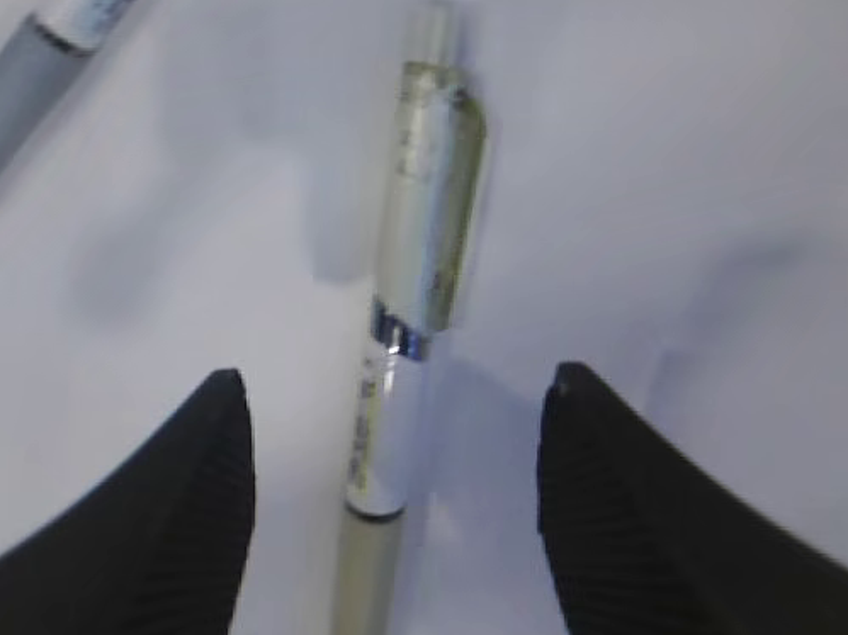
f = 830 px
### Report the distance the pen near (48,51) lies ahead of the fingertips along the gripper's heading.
4.5 centimeters

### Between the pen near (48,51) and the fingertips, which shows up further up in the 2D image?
the pen near (48,51)

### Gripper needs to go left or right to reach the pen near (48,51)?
left

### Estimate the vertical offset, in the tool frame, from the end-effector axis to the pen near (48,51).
up by 3.9 centimeters

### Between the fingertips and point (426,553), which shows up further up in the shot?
the fingertips

